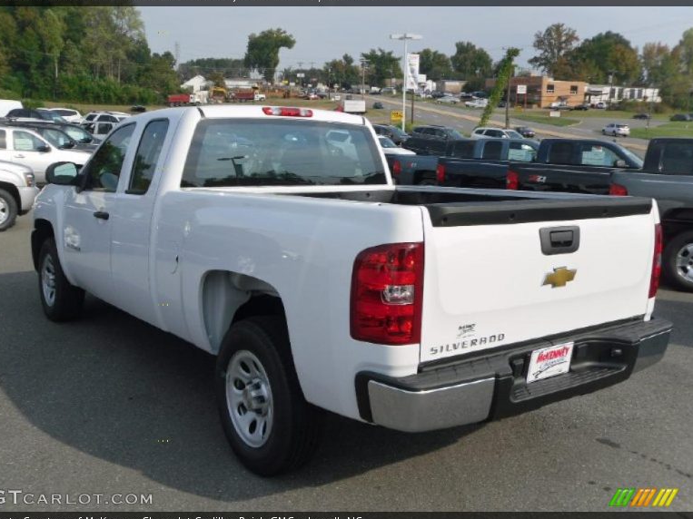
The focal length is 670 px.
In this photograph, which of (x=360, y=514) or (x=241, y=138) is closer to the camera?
(x=360, y=514)

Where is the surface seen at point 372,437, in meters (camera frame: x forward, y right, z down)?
(4.01, 0.16, 1.06)

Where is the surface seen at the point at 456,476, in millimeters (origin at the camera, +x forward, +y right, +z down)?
(3553, 580, 1148)

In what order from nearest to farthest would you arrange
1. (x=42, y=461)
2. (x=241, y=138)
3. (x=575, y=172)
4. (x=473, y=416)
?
1. (x=473, y=416)
2. (x=42, y=461)
3. (x=241, y=138)
4. (x=575, y=172)

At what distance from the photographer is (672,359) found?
563cm

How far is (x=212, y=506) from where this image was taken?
3.23 meters

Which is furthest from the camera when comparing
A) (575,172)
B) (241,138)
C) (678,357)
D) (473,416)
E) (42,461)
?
(575,172)

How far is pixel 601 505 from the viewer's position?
3310 millimetres

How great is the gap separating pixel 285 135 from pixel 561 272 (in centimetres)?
228

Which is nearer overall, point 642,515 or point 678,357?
point 642,515

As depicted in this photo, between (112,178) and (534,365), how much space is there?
10.6ft

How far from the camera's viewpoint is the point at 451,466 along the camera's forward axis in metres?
3.67

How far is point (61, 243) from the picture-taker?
227 inches

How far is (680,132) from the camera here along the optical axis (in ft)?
191

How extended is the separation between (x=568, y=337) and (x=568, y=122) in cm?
7978

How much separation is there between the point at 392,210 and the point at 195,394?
8.23ft

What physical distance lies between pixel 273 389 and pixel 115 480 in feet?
3.26

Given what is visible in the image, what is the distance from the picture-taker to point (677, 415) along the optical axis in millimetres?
4465

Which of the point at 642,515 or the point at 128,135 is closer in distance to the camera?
the point at 642,515

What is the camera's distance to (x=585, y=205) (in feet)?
10.8

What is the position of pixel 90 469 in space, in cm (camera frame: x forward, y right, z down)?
(356, -136, 112)

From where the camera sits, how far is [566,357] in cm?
334

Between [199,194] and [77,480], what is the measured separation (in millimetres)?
1660
